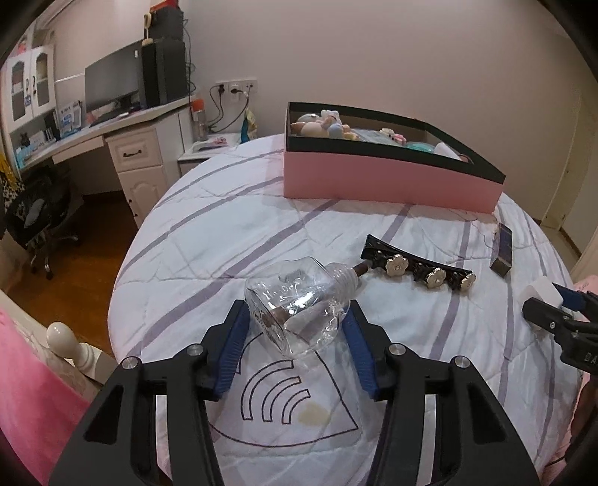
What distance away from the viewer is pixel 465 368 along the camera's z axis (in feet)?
0.18

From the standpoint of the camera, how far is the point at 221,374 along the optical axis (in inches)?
2.70

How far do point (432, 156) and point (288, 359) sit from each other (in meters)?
0.21

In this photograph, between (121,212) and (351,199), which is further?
(121,212)

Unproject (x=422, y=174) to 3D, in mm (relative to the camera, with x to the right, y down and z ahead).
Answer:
(128, -71, 195)

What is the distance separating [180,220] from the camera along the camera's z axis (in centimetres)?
17.4

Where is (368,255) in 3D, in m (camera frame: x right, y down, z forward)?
(0.049, 0.006, 0.144)

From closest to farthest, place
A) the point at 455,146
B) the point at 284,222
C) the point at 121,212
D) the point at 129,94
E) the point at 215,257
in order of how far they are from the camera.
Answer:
the point at 215,257 → the point at 284,222 → the point at 455,146 → the point at 129,94 → the point at 121,212

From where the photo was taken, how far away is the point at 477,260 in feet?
0.51

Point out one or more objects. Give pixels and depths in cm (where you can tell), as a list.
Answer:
- clear bottle (299, 303)
- box (389, 180): 20.0 cm
- bed (209, 239): 15.8 cm
- black hair clip (417, 267): 13.6 cm

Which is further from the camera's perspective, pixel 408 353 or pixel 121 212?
pixel 121 212

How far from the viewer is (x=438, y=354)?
0.10 metres

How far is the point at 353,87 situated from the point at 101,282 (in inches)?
71.69

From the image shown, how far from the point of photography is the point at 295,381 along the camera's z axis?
0.09 meters

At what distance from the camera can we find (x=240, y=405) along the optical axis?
0.08 meters

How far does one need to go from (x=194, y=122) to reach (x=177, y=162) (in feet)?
0.98

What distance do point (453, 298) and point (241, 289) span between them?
139 millimetres

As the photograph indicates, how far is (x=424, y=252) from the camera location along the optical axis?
0.16 m
